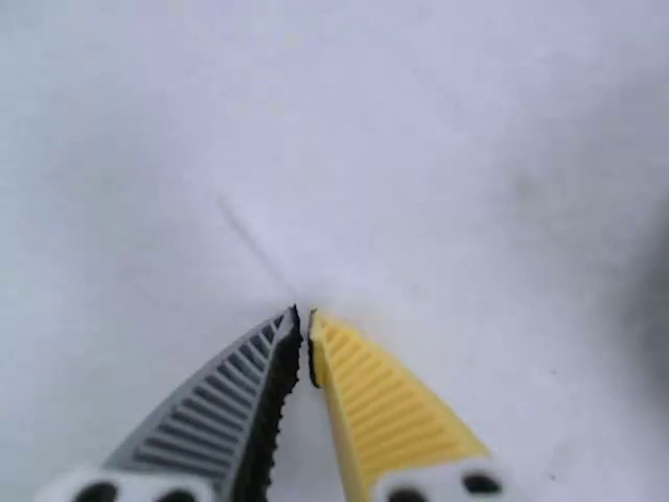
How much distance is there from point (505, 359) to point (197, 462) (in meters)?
0.090

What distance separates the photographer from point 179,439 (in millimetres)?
86

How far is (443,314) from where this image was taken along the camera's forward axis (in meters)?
0.137

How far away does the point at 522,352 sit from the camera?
13.4 centimetres

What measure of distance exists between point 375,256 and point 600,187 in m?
0.062

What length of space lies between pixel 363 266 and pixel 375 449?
0.061 metres

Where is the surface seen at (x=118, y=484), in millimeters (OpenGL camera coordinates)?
(-34, -36, -73)

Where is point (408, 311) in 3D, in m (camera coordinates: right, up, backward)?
(0.021, -0.017, -0.139)

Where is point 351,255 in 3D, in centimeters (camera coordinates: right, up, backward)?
(0.5, -0.1, -13.9)

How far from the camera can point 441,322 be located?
138 millimetres

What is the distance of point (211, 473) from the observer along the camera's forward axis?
0.263ft

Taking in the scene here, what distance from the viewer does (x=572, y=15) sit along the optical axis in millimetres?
120

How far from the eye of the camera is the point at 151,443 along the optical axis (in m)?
0.086

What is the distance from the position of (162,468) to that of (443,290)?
0.086 m

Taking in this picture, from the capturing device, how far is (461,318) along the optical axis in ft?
0.447

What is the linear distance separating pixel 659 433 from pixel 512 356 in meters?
0.044

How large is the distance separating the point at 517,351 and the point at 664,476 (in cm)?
5.4

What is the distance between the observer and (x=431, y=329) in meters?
0.138
